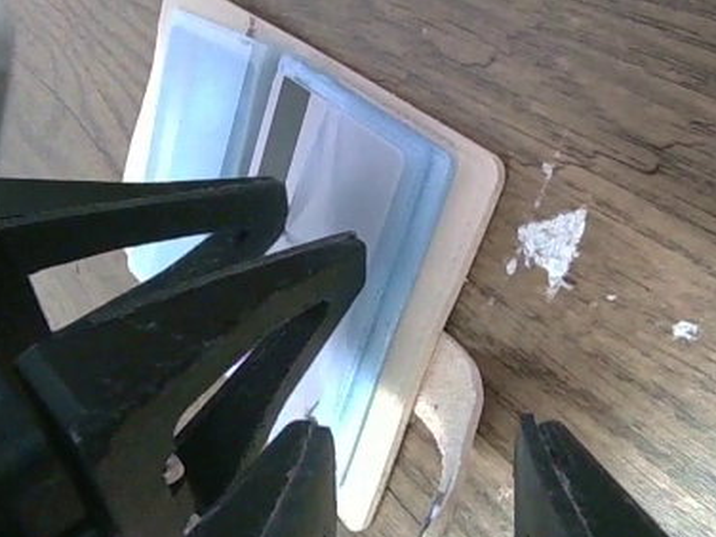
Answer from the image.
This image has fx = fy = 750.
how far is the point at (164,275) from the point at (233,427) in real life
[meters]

Somewhere around 0.041 meters.

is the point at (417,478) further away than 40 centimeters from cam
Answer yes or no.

no

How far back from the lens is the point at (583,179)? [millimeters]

Maybe 141 millimeters.

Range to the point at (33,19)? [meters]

That's 0.363 meters.

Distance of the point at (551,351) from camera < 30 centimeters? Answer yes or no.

yes

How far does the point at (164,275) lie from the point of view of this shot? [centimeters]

I'd estimate 17.7 centimeters.

